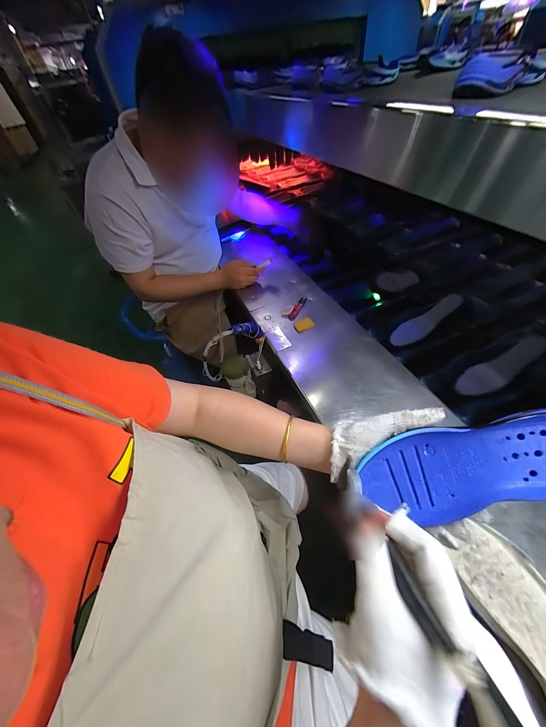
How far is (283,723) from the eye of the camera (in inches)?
11.71

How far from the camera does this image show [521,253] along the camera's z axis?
0.951 metres

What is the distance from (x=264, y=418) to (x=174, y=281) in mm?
668

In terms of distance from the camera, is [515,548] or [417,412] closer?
[417,412]

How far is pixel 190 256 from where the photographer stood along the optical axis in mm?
936

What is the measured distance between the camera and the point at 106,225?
2.321 ft

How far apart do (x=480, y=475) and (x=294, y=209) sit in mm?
965

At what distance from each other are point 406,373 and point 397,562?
0.473m

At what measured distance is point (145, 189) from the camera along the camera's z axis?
0.719m

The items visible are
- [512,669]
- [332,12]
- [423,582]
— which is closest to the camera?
[423,582]

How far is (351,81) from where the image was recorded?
0.643 m

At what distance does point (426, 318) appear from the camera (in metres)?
0.710

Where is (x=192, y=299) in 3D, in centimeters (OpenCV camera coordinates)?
(-28.6, -22.8, 94.2)

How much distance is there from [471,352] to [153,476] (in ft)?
2.483

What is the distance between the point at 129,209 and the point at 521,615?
3.559 feet

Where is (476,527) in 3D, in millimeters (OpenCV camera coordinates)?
(301, 243, 392)

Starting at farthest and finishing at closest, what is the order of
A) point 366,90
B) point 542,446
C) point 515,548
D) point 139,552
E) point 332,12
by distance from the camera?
point 332,12
point 366,90
point 515,548
point 542,446
point 139,552

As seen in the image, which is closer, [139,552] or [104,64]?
[139,552]

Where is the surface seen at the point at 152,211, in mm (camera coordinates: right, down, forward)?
(-343, -432, 749)

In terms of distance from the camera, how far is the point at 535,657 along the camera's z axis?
0.997 ft

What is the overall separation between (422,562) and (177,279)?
34.12 inches

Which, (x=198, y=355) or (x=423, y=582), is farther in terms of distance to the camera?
(x=198, y=355)

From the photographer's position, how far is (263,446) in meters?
0.348
